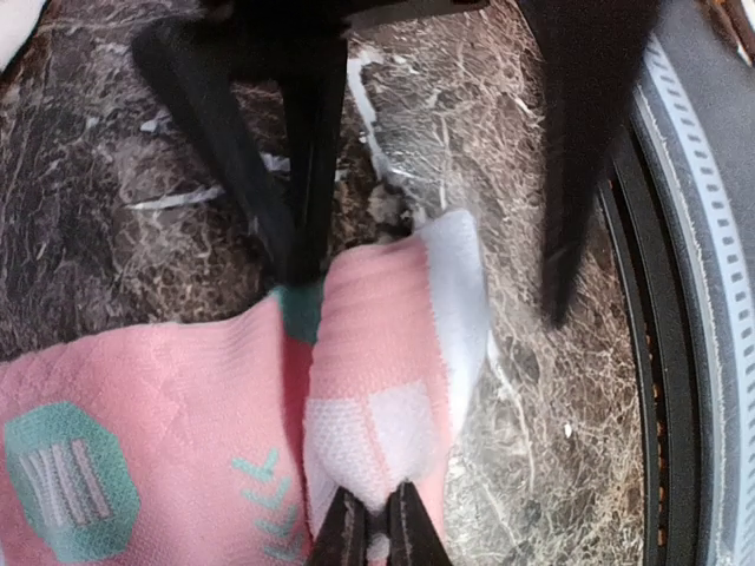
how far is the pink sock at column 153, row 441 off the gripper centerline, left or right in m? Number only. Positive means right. -0.060
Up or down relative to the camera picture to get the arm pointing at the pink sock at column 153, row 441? up
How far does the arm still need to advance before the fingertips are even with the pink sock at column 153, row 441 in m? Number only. 0.005
